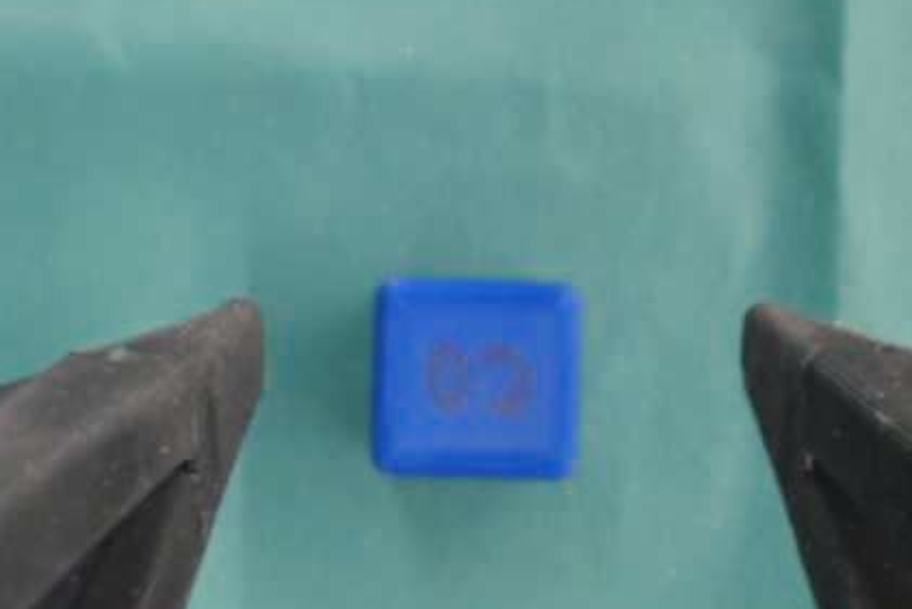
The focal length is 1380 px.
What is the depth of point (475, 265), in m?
0.301
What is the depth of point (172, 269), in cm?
29.9
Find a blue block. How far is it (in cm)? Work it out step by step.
Position in the image: (475, 380)
Opposite edges: (373, 375), (579, 381)
Apparent span = √((579 − 373)² + (381 − 375)²) = 206 px
Real span ≈ 3.9 cm
Depth = focal length × real span ÷ apparent span = 1380 × 3.9 ÷ 206 = 26.1 cm
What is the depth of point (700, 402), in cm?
30.1
